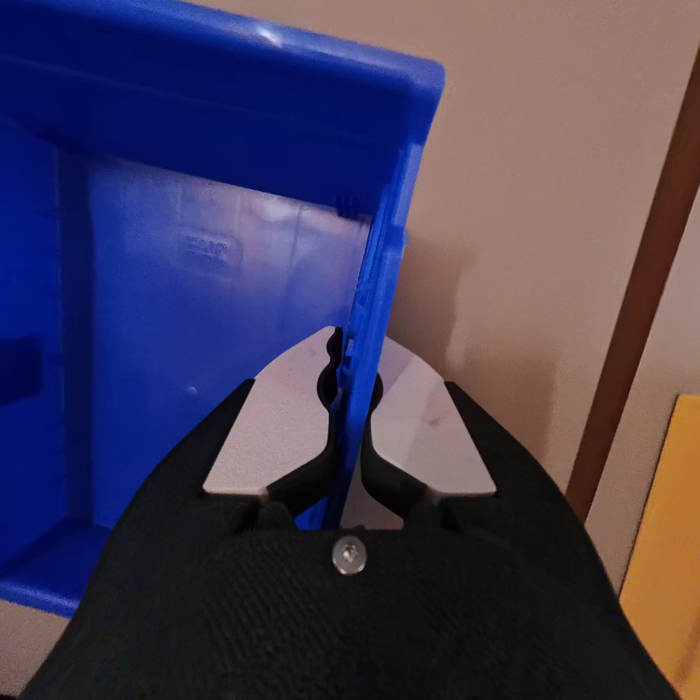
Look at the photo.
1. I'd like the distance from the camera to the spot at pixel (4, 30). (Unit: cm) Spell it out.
eight centimetres
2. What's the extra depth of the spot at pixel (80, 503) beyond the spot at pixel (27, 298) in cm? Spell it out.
five centimetres
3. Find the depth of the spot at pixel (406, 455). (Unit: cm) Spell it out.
seven centimetres
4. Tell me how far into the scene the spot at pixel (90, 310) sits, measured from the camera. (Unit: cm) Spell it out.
nineteen centimetres
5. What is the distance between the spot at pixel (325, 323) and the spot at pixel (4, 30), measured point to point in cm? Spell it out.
fifteen centimetres
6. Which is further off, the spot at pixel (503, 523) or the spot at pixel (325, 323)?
the spot at pixel (325, 323)
